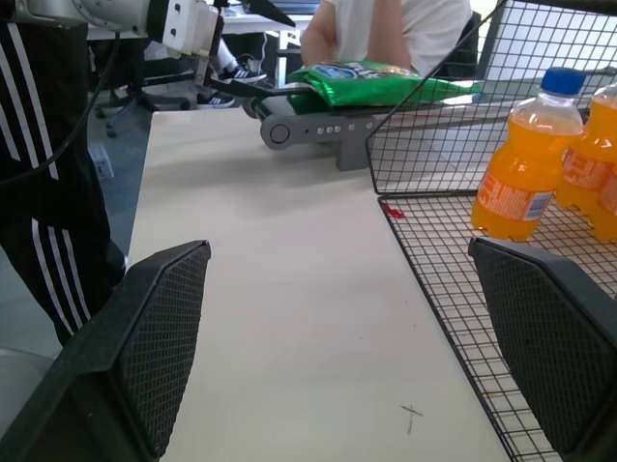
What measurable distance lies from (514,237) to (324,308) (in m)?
0.207

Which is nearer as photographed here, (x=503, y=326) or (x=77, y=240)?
(x=503, y=326)

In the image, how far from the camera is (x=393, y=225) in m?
0.390

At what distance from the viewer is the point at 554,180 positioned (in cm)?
33.1

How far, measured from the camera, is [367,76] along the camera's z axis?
453 millimetres

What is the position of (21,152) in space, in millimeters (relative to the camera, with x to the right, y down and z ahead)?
(-371, -102, 485)

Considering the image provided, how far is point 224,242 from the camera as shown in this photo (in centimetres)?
35.9

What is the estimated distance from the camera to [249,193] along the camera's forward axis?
1.407ft

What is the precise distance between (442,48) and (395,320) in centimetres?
80.9

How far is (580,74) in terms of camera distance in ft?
0.972

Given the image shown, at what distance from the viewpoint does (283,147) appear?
16.91 inches

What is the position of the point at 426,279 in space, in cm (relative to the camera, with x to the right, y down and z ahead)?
(10.2, 4.2, 33.2)

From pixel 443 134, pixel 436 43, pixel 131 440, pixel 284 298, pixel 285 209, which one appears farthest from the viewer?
pixel 436 43

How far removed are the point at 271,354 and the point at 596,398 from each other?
223 millimetres

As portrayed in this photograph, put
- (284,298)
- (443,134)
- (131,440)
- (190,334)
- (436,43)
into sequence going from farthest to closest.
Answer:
(436,43), (443,134), (284,298), (190,334), (131,440)

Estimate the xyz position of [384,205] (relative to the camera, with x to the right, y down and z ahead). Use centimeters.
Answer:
(8.3, -2.8, 42.0)

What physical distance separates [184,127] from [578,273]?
0.580 m

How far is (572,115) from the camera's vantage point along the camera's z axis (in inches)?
12.04

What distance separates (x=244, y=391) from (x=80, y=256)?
1.830 ft

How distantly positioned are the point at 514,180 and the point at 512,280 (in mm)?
292

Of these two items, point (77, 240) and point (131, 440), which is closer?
point (131, 440)

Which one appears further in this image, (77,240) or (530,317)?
(77,240)

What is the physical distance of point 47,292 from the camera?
26.41 inches
